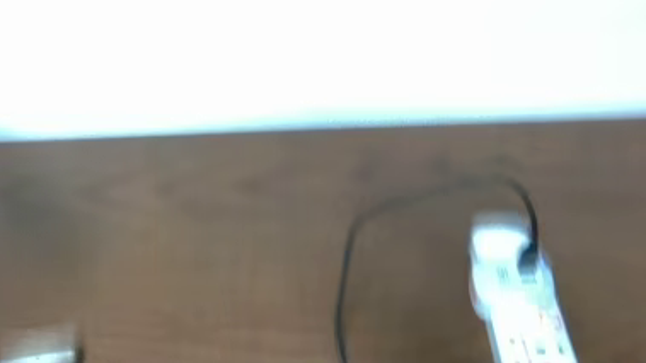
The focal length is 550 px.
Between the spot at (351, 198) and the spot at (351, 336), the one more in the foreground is the spot at (351, 336).
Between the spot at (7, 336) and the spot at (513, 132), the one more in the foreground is the spot at (7, 336).
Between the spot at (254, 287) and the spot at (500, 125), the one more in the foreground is the spot at (254, 287).
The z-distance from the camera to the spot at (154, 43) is 66 centimeters.
